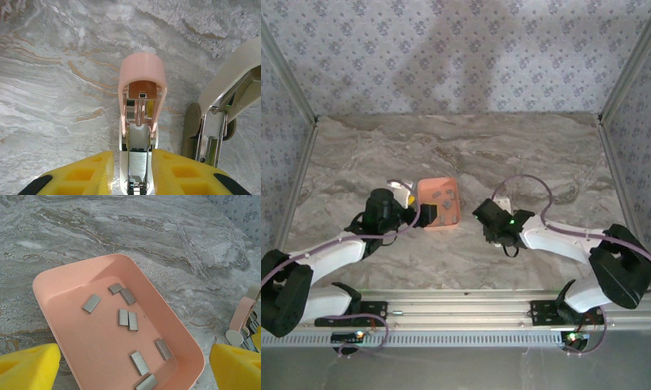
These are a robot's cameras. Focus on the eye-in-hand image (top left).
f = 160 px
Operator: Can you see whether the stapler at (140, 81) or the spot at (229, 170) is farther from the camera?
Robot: The spot at (229, 170)
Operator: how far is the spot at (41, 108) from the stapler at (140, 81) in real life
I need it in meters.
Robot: 0.104 m
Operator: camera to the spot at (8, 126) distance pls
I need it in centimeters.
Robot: 13.3 cm
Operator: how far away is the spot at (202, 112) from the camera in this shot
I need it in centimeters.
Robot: 10.7 cm
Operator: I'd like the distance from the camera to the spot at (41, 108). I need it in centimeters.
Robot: 13.4 cm
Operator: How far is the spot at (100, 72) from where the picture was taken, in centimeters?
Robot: 13.5 cm
